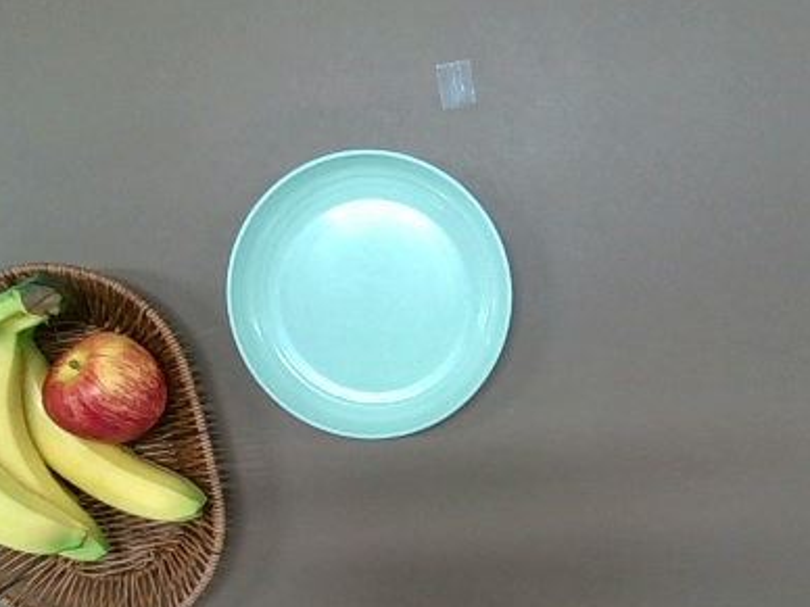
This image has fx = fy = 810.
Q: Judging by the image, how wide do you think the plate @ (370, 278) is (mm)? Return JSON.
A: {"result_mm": 197}
